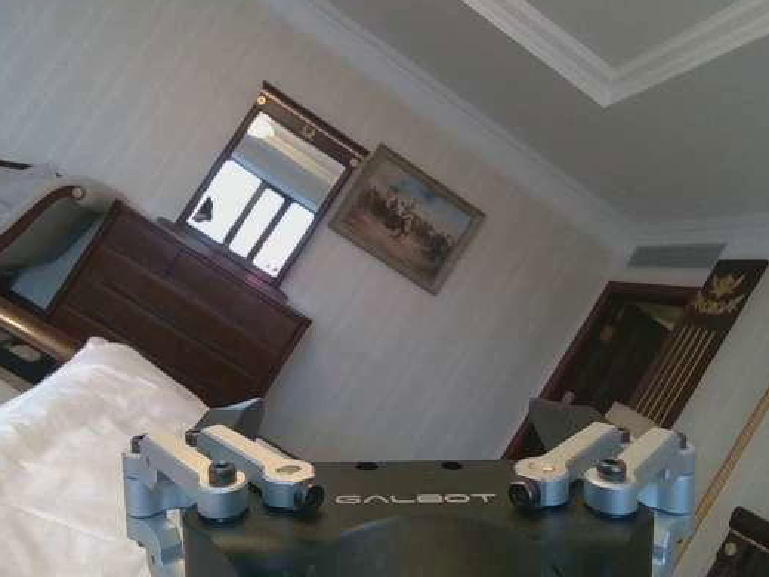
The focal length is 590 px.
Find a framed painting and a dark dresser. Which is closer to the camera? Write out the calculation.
Framed painting: pixel (407, 218), depth ≈ 356.1 cm
Dark dresser: pixel (173, 305), depth ≈ 292.9 cm
Comparison: 292.9 < 356.1
Closer to the camera: dark dresser
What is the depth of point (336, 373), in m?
3.535
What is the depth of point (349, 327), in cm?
353.8
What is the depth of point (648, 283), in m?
3.357
